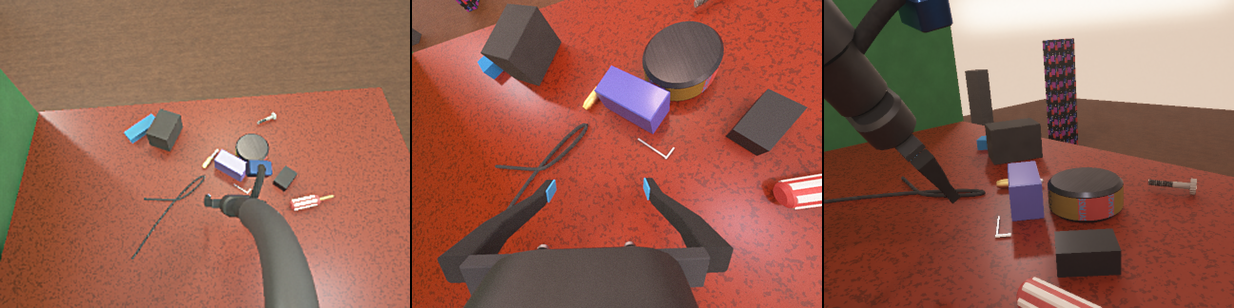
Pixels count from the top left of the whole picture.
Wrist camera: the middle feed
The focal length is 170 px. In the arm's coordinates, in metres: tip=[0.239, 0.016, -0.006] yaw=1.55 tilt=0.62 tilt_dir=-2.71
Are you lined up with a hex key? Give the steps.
Hex key: pixel (657, 150)
Going straight down, the gripper lands at: (618, 185)
Error right in the picture ≈ 0.049 m
Error up in the picture ≈ 0.039 m
Picture right, in the arm's axes = (cos(yaw), sin(yaw)) = (cos(1.55), sin(1.55)) = (0.021, 1.000)
Picture up, in the arm's axes = (-sin(yaw), cos(yaw)) = (-1.000, 0.021)
Move = error right × picture right + error up × picture up = 0.049 × (0.021, 1.000) + 0.039 × (-1.000, 0.021) = (-0.038, 0.050) m
New position = tip + move = (0.239, 0.016) + (-0.038, 0.050) = (0.201, 0.066) m
Length of the move = √((-0.038)² + 0.050²) = 0.063 m
Lined up (within 0.02 m)? 0.063 ≥ 0.02, so no
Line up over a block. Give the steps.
Block: pixel (633, 99)
Going straight down, the gripper lands at: (618, 185)
Error right in the picture ≈ 0.031 m
Error up in the picture ≈ 0.089 m
Picture right, in the arm's axes = (cos(yaw), sin(yaw)) = (cos(1.55), sin(1.55)) = (0.021, 1.000)
Picture up, in the arm's axes = (-sin(yaw), cos(yaw)) = (-1.000, 0.021)
Move = error right × picture right + error up × picture up = 0.031 × (0.021, 1.000) + 0.089 × (-1.000, 0.021) = (-0.088, 0.033) m
New position = tip + move = (0.239, 0.016) + (-0.088, 0.033) = (0.151, 0.049) m
Length of the move = √((-0.088)² + 0.033²) = 0.094 m
Already lined up (within 0.02 m)? 0.094 ≥ 0.02, so no
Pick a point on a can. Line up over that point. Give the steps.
Can: pixel (683, 59)
Going straight down, the gripper lands at: (618, 185)
Error right in the picture ≈ 0.085 m
Error up in the picture ≈ 0.131 m
Picture right, in the arm's axes = (cos(yaw), sin(yaw)) = (cos(1.55), sin(1.55)) = (0.021, 1.000)
Picture up, in the arm's axes = (-sin(yaw), cos(yaw)) = (-1.000, 0.021)
Move = error right × picture right + error up × picture up = 0.085 × (0.021, 1.000) + 0.131 × (-1.000, 0.021) = (-0.129, 0.088) m
New position = tip + move = (0.239, 0.016) + (-0.129, 0.088) = (0.110, 0.104) m
Length of the move = √((-0.129)² + 0.088²) = 0.156 m
Already lined up (within 0.02 m)? 0.156 ≥ 0.02, so no
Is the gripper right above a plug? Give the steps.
Plug: pixel (590, 100)
Going straight down, the gripper lands at: (618, 185)
Error right in the picture ≈ -0.033 m
Error up in the picture ≈ 0.114 m
Picture right, in the arm's axes = (cos(yaw), sin(yaw)) = (cos(1.55), sin(1.55)) = (0.021, 1.000)
Picture up, in the arm's axes = (-sin(yaw), cos(yaw)) = (-1.000, 0.021)
Move = error right × picture right + error up × picture up = -0.033 × (0.021, 1.000) + 0.114 × (-1.000, 0.021) = (-0.115, -0.031) m
New position = tip + move = (0.239, 0.016) + (-0.115, -0.031) = (0.124, -0.015) m
Length of the move = √((-0.115)² + (-0.031)²) = 0.119 m
Lined up (within 0.02 m)? 0.119 ≥ 0.02, so no
